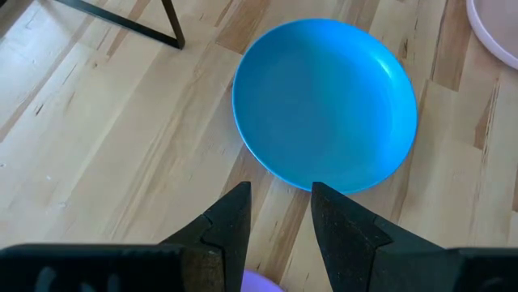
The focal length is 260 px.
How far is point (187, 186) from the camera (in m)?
0.268
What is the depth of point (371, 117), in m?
0.302
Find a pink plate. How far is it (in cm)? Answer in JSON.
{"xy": [491, 13], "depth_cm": 37.1}
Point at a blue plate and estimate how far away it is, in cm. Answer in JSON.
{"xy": [324, 105], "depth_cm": 30.2}
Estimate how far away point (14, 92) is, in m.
0.276
